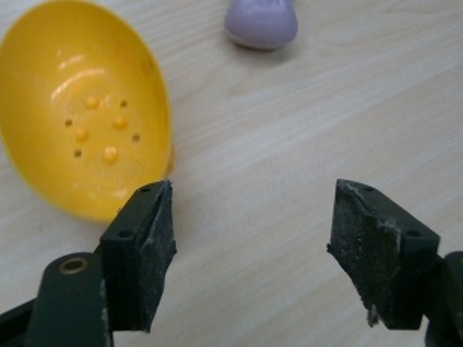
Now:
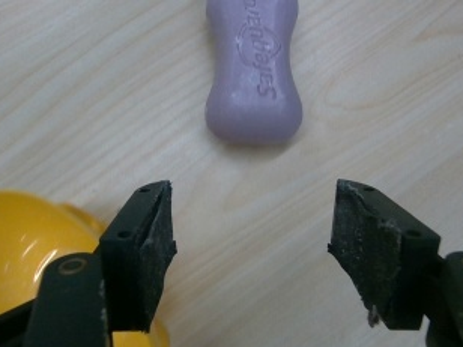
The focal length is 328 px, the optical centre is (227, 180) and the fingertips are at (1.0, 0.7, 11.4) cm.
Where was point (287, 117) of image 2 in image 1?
[287, 19]
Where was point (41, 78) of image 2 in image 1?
out of view
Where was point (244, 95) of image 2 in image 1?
[254, 2]
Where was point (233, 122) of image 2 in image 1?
[245, 18]
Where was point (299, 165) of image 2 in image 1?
[294, 75]
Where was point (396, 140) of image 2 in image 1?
[370, 69]
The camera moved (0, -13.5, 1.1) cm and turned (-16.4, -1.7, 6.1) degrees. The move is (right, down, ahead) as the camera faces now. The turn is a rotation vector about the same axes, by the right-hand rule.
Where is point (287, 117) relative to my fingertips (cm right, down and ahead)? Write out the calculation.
Match in image 1: (287, 19)
Lens distortion: small
With the camera's turn undone = (287, 19) rotated by (16.4, 1.7, -6.1) degrees = (284, -130)
Parallax in y = -130 − 117 = -247 px
Pixels from centre = -130 − 180 = -310 px
Depth = (focal length × move down − pixels from centre × move ahead) / parallax = (328 × (-13.5) − (-310) × 1.1) / (-247) = (-4428 − (-341)) / (-247) = -4087 / (-247) = 16.5 cm
Right of the camera = (x − centre x) × depth / focal length = (287 − 227) × 16.5 / 328 = 3.0 cm
Down from the camera = (y − centre y) × depth / focal length = (117 − 180) × 16.5 / 328 = -3.2 cm
Offset = (right, down, depth) − fingertips = (3.0, -3.2, 16.5) − (1.0, 0.7, 11.4) = (2.0, -3.9, 5.1) cm
Is that point where the fingertips would close? no
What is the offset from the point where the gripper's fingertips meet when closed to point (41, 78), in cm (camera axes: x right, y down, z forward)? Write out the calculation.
Match in image 1: out of view, so can't triangulate
Depth by eye ≈ 18.9 cm
Right of the camera = (x − centre x) × depth / focal length = (41 − 227) × 18.9 / 328 = -10.7 cm
Down from the camera = (y − centre y) × depth / focal length = (78 − 180) × 18.9 / 328 = -5.9 cm
Offset = (right, down, depth) − fingertips = (-10.7, -5.9, 18.9) − (1.0, 0.7, 11.4) = (-11.7, -6.6, 7.5) cm
Is that point where the fingertips would close? no
